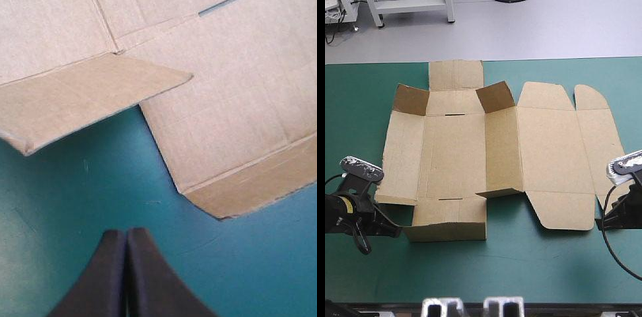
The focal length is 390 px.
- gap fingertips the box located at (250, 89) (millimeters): 169
